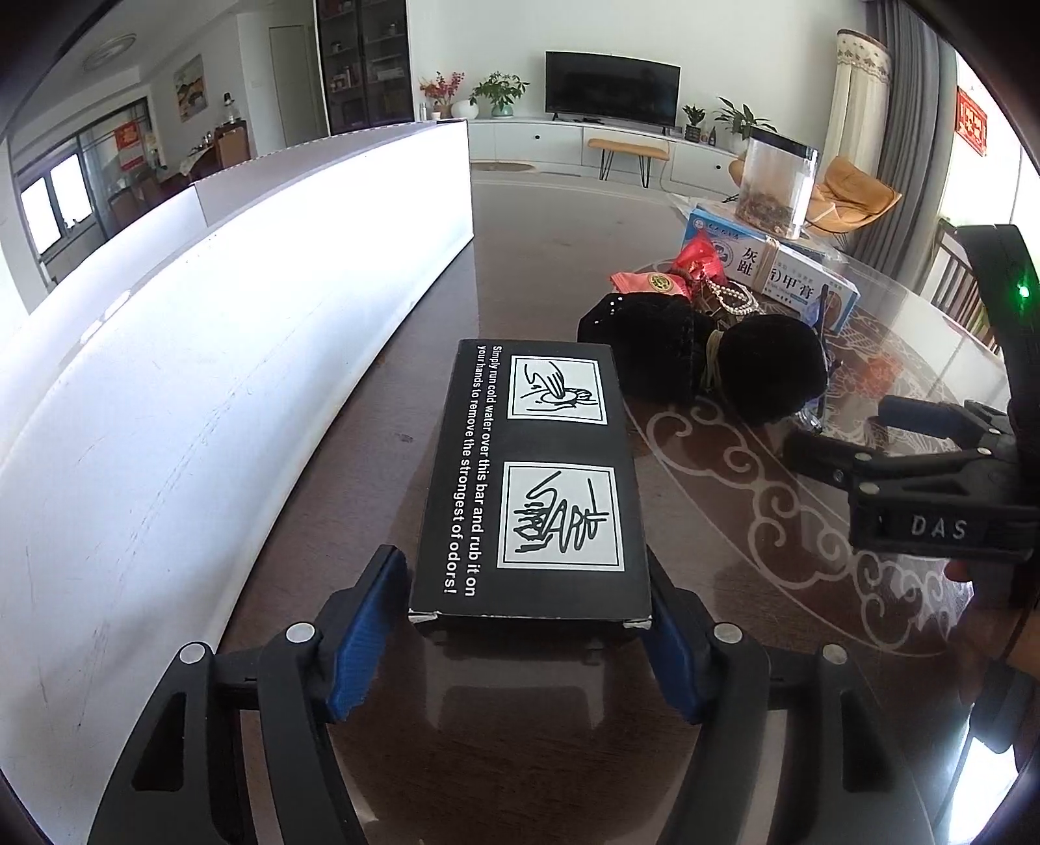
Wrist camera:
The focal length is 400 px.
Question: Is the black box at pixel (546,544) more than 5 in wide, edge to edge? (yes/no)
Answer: no

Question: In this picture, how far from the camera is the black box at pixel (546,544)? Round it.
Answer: ~0.09 m

